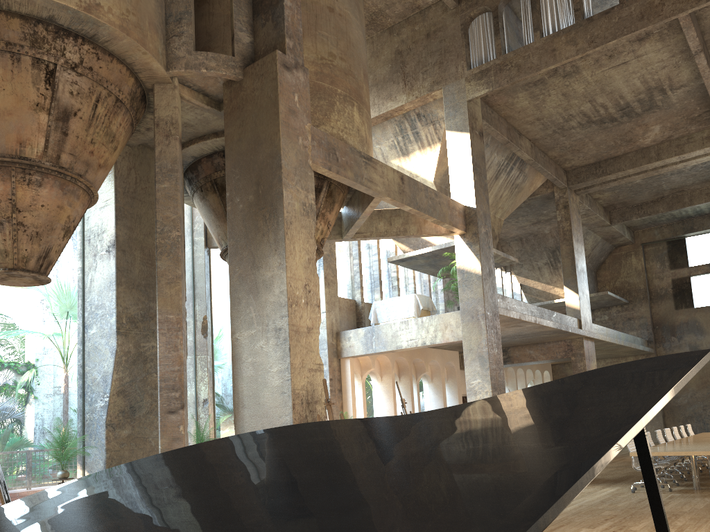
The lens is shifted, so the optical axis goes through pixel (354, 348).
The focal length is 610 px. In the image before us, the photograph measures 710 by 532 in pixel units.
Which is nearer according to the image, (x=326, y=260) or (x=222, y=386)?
(x=326, y=260)

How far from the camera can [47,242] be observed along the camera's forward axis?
7.85 m

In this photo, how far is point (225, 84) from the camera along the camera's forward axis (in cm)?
863

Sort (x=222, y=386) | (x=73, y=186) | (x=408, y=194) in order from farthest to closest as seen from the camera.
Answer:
(x=222, y=386), (x=408, y=194), (x=73, y=186)

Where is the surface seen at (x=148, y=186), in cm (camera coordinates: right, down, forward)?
(-352, -275, 1036)

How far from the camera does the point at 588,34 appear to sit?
1241cm

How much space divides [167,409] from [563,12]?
11.8 m

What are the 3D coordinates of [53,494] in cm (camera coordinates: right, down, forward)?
(-59, 29, 119)

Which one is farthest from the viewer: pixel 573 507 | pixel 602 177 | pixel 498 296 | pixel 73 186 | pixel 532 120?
pixel 602 177

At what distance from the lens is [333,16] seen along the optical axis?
10.9 meters

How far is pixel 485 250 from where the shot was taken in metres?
13.8

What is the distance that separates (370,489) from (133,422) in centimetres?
997

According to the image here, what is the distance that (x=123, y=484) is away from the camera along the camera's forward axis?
113 centimetres

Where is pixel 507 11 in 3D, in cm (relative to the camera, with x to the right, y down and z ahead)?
(452, -998, 1803)

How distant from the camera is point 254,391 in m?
7.87

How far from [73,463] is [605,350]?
32.3 m

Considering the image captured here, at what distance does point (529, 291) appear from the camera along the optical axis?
27125 mm

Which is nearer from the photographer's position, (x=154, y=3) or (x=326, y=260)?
(x=154, y=3)

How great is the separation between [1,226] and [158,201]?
74.9 inches

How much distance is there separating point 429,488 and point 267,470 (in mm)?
353

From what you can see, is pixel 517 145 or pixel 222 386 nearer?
pixel 517 145

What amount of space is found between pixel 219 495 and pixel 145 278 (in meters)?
9.87

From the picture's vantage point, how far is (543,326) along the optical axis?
16.4m
